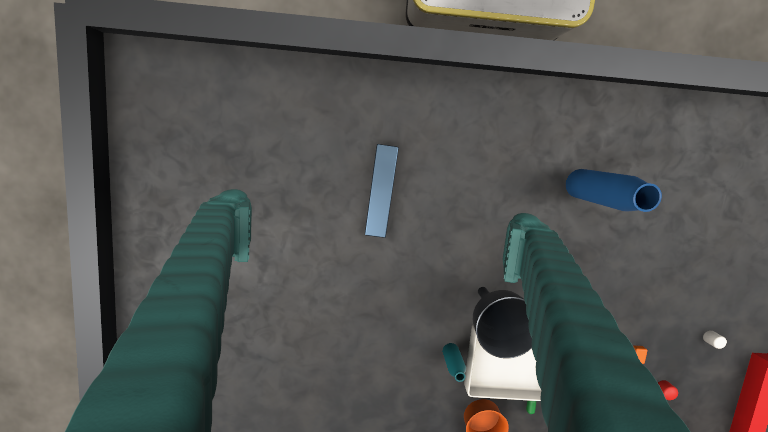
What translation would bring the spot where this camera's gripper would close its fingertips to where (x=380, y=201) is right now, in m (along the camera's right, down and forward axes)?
(-0.002, -0.034, 0.289)

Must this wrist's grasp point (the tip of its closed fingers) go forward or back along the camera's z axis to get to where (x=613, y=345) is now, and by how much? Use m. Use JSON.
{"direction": "back", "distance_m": 0.187}

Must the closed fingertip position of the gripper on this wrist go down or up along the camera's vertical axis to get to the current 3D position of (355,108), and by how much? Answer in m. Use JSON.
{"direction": "up", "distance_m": 0.173}

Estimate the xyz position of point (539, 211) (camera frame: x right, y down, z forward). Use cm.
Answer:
(24.7, -0.7, 62.4)

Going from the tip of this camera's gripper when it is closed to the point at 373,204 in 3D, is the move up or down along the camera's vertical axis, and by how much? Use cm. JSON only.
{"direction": "up", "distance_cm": 2.9}

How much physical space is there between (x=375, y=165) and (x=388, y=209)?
0.227 ft

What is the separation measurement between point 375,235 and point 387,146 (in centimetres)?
13.6

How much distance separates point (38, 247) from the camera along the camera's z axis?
1476 millimetres

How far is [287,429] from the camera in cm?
68.7

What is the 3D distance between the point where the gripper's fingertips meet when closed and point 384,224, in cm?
29.6

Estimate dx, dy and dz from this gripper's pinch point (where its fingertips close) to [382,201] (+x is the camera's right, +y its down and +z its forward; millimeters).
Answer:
(1, -34, 289)

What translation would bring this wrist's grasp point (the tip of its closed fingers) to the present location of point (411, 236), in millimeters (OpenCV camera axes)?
(47, 21, 324)

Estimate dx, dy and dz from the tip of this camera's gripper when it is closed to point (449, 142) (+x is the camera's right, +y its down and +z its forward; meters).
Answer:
(0.104, -0.124, 0.297)

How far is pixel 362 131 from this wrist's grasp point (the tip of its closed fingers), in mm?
324

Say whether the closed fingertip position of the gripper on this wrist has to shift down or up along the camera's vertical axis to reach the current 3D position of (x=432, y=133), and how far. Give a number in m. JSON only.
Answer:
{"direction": "up", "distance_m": 0.137}

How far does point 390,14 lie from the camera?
1.351 m

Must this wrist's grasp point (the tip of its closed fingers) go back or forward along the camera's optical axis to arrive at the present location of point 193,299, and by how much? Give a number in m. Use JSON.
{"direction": "back", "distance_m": 0.182}

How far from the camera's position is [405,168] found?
0.606 meters

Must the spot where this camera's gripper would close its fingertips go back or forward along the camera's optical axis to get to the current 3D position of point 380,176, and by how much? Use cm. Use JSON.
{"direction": "forward", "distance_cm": 28.2}

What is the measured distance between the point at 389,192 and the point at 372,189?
2.6cm
